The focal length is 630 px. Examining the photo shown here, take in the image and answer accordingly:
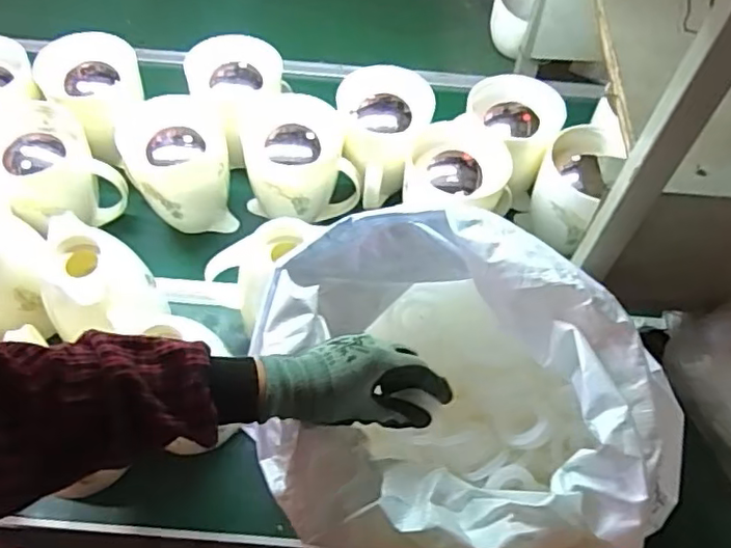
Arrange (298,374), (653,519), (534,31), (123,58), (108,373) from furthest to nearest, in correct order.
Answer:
(534,31), (123,58), (653,519), (298,374), (108,373)

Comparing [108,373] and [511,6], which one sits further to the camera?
[511,6]

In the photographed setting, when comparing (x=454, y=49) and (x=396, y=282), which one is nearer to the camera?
(x=396, y=282)

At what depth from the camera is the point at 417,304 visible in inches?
30.06

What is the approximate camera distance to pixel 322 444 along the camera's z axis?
0.530 meters

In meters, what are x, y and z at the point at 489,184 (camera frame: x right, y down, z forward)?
(0.182, -0.131, 0.922)

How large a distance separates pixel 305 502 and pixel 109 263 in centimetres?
44.2

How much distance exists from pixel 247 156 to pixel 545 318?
1.791 ft

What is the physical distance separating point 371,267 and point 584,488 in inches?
11.26

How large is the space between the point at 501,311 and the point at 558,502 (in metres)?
0.192

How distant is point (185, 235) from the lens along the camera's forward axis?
41.41 inches

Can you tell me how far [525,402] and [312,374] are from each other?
292mm

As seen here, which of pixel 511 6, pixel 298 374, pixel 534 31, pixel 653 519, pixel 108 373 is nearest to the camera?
pixel 108 373

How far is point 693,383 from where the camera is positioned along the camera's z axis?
2.814 feet

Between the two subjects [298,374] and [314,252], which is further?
[314,252]

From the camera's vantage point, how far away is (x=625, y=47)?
88.5 cm

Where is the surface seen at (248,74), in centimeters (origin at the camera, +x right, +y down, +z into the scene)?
(-18.8, -32.2, 101.5)

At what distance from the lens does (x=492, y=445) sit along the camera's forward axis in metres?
0.656

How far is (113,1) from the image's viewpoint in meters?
1.422

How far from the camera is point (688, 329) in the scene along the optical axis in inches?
35.02

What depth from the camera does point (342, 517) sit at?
516 millimetres

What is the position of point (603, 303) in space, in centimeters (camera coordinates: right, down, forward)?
(21.4, 2.7, 56.5)

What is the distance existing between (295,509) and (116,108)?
2.307 ft
